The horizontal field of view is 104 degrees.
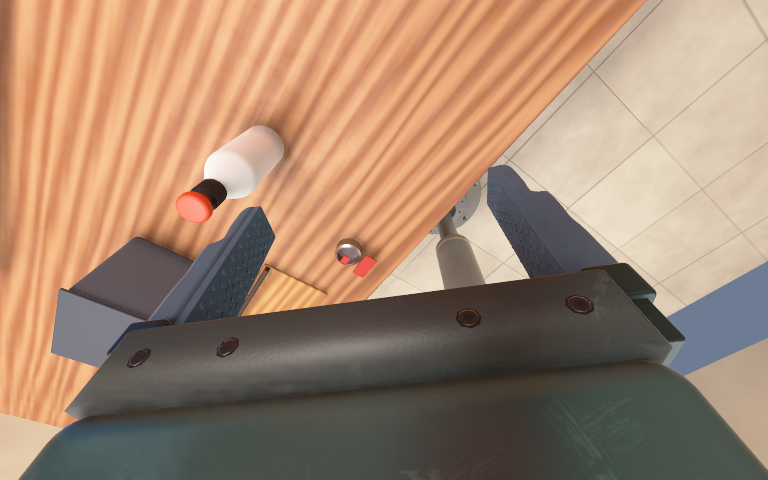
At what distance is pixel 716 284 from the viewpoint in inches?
65.27

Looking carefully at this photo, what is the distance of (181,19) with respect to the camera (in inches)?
15.85

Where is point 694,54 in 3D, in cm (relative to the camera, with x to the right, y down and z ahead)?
(109.2, -65.3, 106.3)

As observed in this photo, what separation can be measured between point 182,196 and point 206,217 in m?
0.03

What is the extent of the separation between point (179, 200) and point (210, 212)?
0.03m

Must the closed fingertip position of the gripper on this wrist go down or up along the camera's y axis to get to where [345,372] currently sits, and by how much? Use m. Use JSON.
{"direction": "down", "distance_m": 0.042}

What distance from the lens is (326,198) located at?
1.797 feet

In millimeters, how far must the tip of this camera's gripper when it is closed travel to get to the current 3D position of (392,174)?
382

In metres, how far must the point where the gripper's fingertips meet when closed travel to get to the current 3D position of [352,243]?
0.44

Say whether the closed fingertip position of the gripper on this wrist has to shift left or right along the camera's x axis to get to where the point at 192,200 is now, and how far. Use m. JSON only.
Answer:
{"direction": "left", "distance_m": 0.187}

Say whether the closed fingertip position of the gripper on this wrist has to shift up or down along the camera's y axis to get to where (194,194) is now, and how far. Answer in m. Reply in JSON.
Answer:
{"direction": "up", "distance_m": 0.028}

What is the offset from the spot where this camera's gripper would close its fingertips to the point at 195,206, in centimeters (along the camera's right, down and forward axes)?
(-18.6, -1.6, 15.5)

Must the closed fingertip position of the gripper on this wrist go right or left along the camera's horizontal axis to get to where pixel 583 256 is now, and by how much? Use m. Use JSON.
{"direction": "right", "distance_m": 0.060}

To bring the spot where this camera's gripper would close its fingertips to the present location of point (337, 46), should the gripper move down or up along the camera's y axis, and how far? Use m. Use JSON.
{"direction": "up", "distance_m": 0.250}

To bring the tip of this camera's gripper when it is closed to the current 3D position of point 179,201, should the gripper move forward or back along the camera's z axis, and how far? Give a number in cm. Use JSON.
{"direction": "forward", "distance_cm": 15.2}

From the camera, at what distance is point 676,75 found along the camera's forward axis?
109.9cm

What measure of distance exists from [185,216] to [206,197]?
0.093 feet

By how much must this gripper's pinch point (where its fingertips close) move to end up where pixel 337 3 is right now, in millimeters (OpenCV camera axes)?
(-55, -289, 240)

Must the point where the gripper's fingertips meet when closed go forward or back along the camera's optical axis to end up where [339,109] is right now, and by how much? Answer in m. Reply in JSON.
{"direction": "forward", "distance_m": 0.312}

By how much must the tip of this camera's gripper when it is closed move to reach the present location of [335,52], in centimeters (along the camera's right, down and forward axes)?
(-6.3, -24.4, 27.0)
